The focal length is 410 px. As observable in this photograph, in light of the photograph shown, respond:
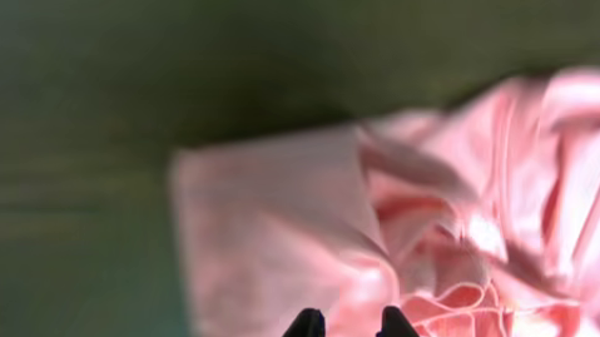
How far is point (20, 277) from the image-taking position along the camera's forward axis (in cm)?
21.7

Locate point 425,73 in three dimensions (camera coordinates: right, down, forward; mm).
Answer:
(76, -58, 242)

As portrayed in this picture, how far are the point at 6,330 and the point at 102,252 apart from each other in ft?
0.185

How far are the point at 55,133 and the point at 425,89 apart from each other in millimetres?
206

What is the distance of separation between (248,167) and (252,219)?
30mm

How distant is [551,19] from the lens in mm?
250

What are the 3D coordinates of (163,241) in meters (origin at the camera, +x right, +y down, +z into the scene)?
(-0.071, 0.039, 0.222)

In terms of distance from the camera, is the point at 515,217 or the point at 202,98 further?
the point at 202,98

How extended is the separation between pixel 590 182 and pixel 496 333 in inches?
4.39

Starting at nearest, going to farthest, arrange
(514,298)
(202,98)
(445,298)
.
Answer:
(445,298)
(514,298)
(202,98)

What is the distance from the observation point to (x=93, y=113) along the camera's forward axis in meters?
0.232

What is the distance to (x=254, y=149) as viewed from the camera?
0.229 meters

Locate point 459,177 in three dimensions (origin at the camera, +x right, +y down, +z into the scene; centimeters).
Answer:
(8.5, 0.5, 21.1)

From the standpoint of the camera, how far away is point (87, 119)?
231mm

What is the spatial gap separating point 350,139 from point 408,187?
0.153ft

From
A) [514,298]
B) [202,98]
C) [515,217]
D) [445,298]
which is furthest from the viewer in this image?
[202,98]

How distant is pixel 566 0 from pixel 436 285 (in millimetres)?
220

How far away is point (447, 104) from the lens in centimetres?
23.9

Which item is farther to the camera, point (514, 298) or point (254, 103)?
point (254, 103)

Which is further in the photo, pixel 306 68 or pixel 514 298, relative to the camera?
pixel 306 68

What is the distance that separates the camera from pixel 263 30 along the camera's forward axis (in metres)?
0.242

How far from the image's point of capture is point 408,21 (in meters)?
0.247

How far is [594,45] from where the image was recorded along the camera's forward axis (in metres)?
0.249
